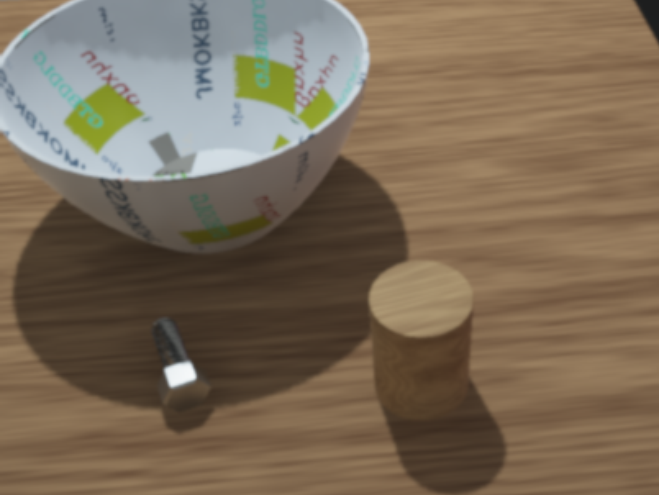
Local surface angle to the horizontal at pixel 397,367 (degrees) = 90
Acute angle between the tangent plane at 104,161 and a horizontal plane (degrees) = 54
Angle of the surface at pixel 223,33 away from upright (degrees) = 24
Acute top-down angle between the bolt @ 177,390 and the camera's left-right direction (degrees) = 70
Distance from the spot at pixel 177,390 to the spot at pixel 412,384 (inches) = 5
